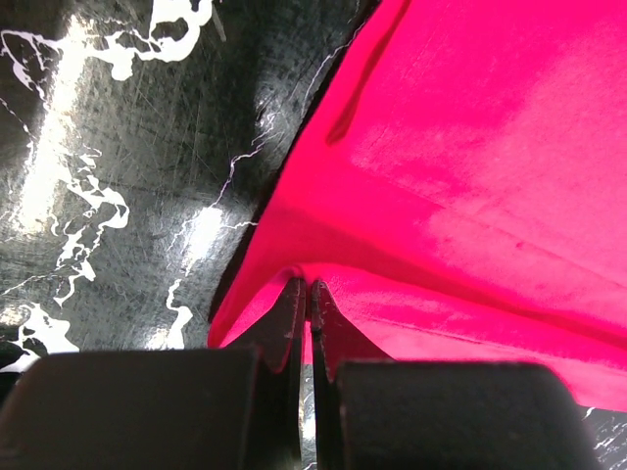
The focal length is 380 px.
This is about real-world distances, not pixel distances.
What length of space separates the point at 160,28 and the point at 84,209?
0.234 feet

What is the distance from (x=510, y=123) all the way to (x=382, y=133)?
0.215ft

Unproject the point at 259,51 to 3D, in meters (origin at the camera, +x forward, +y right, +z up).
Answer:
(0.132, -0.019, 0.065)

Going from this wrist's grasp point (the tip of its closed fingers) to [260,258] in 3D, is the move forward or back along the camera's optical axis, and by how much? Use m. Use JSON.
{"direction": "forward", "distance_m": 0.028}

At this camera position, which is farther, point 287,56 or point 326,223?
point 326,223

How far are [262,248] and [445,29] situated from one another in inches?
4.55

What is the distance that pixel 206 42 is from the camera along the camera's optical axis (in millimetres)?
126

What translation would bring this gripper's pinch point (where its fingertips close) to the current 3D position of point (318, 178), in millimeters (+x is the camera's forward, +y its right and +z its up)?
(15, 4, 45)

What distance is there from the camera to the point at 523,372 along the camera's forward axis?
0.109 ft

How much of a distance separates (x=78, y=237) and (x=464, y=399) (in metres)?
0.16

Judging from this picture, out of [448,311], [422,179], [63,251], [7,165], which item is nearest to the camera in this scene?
[7,165]

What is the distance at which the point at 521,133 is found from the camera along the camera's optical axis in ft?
0.59

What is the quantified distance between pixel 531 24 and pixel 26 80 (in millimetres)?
184

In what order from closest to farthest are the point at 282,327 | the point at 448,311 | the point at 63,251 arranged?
the point at 282,327, the point at 63,251, the point at 448,311

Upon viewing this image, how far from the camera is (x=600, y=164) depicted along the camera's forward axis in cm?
20.3

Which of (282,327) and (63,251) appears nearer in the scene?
(282,327)

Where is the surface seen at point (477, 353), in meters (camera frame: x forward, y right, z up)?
(0.248, 0.106, -0.075)

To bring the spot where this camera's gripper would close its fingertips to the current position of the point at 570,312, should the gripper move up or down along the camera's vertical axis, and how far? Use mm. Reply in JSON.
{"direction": "down", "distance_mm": 34}

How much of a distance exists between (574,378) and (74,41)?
38.1 cm

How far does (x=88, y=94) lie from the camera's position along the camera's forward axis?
0.408 ft

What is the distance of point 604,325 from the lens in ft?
0.94

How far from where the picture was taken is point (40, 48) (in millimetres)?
115

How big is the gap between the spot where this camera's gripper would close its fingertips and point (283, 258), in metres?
0.03

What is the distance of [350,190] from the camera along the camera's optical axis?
17.1 cm

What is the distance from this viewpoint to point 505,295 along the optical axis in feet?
0.79

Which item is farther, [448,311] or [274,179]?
[448,311]

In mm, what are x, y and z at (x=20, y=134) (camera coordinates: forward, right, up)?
(125, -98, 35)
